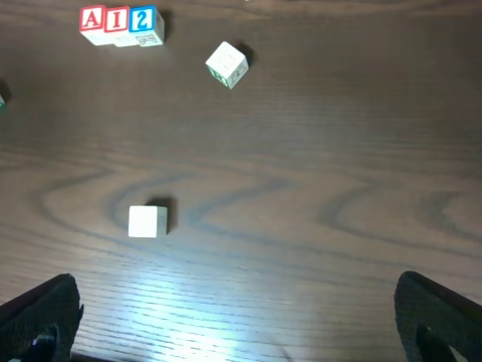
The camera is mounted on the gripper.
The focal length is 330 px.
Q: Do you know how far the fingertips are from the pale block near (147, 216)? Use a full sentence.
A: The distance from the fingertips to the pale block near (147, 216) is 24.0 cm.
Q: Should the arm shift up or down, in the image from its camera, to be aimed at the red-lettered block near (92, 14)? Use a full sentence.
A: The gripper, to aim squarely at the red-lettered block near (92, 14), must move in the image up.
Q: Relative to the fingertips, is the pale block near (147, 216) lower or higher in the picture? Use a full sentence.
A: In the picture, the pale block near (147, 216) appears higher than the fingertips.
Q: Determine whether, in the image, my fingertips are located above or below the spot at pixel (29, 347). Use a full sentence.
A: The fingertips appear above the spot at pixel (29, 347) in the image.
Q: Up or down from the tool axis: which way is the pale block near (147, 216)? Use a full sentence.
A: To aim directly at the pale block near (147, 216), the end effector must shift, in its own frame, down.
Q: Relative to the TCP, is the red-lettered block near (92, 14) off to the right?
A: no
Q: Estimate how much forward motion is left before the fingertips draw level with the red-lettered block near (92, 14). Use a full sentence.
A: The approach-axis offset between the TCP and the red-lettered block near (92, 14) is 33.1 cm.
